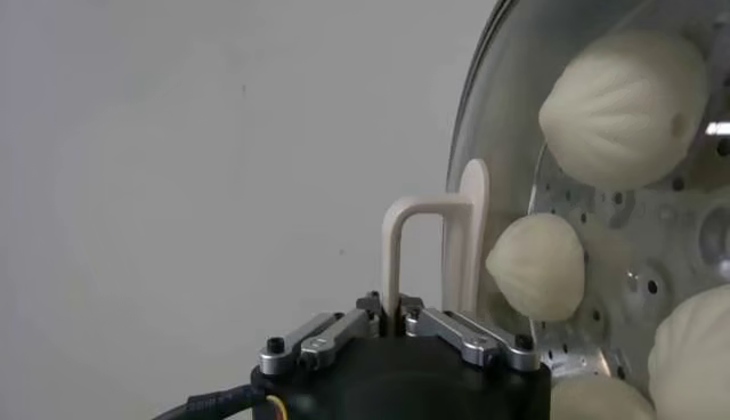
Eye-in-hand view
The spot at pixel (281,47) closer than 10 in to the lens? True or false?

false

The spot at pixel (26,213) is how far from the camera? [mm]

528 mm

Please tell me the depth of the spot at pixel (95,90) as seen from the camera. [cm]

49.0 cm

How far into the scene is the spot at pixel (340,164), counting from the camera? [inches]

20.4 in

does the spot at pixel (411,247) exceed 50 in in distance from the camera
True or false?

false

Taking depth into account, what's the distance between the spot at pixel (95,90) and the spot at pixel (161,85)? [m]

0.089 m

